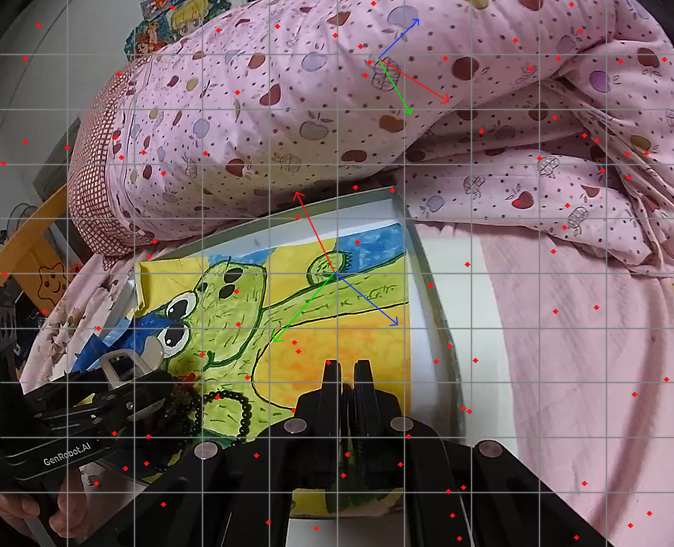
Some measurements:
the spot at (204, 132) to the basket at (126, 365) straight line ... 204 millimetres
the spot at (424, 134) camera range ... 245 millimetres
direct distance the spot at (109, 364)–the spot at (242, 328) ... 119 millimetres
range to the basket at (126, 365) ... 166 millimetres
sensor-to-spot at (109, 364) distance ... 156 millimetres
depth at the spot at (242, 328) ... 233 millimetres
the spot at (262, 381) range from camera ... 189 millimetres
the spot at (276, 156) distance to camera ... 214 millimetres
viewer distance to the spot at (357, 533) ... 104 millimetres
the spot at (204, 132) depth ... 216 millimetres
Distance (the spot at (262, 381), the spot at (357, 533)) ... 121 millimetres
